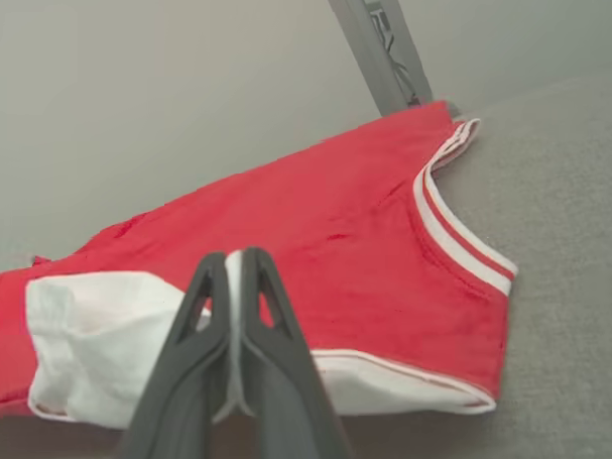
Pixel (x=323, y=194) — depth? No need to be exact.
~31 cm.

What distance separates pixel (x=512, y=130) from the garment at (x=311, y=240)? No need to be exact.
~14 cm.

Find the real distance, not the image one, between pixel (x=60, y=41) and pixel (x=323, y=194). No need to be exact.
~54 cm.

